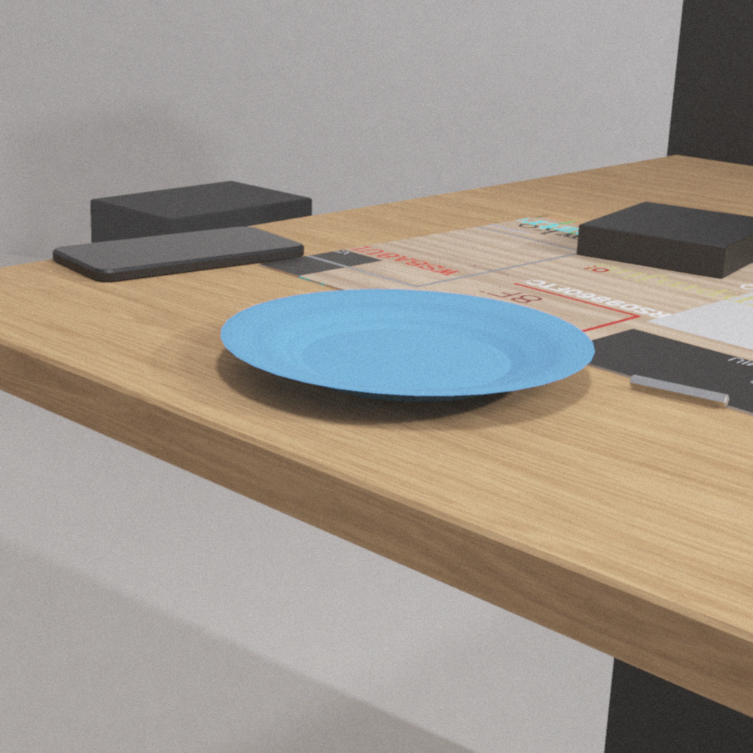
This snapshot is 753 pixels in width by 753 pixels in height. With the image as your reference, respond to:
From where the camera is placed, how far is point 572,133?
12.663 feet

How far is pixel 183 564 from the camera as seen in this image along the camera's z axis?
2.291 meters

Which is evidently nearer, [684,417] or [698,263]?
[684,417]

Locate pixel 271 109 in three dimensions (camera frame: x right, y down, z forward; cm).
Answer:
(-31.6, -80.4, 404.3)

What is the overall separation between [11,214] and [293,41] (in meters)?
1.109

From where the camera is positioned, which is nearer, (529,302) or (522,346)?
(522,346)

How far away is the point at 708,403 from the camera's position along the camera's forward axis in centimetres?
63.0

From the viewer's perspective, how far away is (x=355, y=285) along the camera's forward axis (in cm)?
81.8

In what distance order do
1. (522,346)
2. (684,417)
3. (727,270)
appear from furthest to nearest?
(727,270) → (522,346) → (684,417)

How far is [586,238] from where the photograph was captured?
0.915m

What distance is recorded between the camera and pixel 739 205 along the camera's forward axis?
113.5 cm

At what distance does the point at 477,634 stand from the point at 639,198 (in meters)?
1.100

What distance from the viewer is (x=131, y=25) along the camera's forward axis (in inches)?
160.09

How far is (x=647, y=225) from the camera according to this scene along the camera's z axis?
920 mm

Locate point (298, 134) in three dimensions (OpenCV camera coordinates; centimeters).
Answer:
(-23.5, -73.0, 404.7)

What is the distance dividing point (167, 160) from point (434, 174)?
2.770 ft

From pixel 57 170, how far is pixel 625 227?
3597mm
